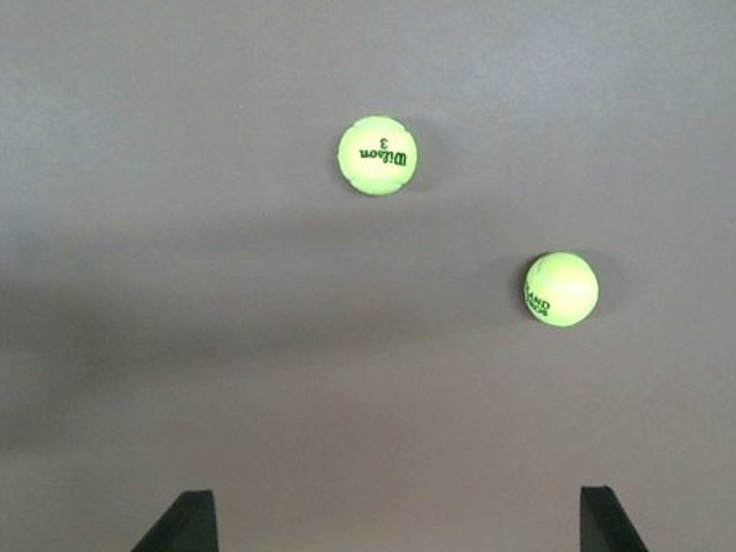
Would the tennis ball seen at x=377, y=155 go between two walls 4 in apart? yes
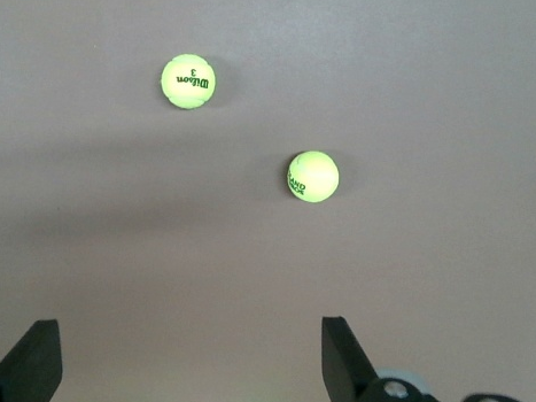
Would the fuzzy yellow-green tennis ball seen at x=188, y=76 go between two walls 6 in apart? yes
